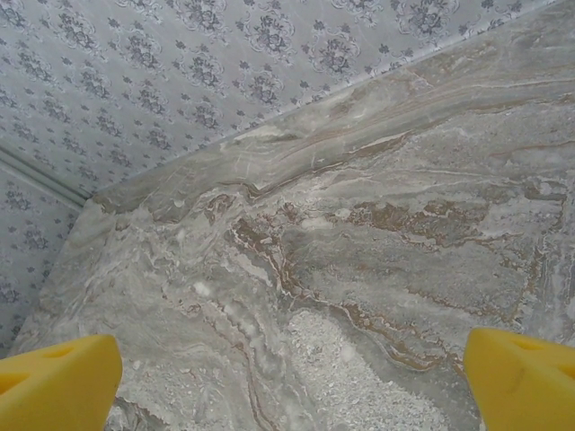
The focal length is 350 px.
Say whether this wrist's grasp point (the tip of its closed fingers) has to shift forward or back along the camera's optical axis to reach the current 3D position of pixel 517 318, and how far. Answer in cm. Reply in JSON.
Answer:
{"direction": "forward", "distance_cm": 13.5}

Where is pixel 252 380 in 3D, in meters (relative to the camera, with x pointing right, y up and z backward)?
(-0.032, -0.146, -0.310)

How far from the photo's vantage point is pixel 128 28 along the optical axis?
0.45 metres

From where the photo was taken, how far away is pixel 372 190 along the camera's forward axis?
349 millimetres

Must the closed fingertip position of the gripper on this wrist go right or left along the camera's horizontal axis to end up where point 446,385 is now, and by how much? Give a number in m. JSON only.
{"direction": "right", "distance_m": 0.104}

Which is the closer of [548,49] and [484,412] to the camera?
[484,412]

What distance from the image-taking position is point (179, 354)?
37.5cm

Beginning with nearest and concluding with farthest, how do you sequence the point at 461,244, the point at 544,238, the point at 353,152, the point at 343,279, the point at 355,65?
the point at 544,238 → the point at 461,244 → the point at 343,279 → the point at 353,152 → the point at 355,65

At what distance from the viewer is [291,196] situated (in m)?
0.41

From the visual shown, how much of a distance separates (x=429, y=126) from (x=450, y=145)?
3.8 cm

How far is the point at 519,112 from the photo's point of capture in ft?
1.00

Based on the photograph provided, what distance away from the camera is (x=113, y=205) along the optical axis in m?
0.67

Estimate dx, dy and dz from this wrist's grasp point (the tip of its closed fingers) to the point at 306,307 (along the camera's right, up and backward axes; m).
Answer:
(0.015, -0.048, -0.226)

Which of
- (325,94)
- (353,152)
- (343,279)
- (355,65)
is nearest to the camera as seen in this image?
(343,279)

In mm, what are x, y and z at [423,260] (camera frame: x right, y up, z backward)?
(109, -36, -283)

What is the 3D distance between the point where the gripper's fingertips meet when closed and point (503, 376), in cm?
5.0

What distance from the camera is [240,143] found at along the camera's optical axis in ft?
1.75

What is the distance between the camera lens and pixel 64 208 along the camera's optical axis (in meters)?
0.78

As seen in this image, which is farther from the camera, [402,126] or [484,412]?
[402,126]

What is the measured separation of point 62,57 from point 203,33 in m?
0.23

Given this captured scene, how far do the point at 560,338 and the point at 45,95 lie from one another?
0.72 m

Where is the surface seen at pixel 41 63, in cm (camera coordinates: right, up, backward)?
(-36.6, 22.7, -51.5)

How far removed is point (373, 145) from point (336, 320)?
7.52 inches

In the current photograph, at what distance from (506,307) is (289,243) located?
7.99 inches

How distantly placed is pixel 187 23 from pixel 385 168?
31.0 cm

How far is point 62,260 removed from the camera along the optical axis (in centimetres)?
66.6

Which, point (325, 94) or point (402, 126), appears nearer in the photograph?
point (402, 126)
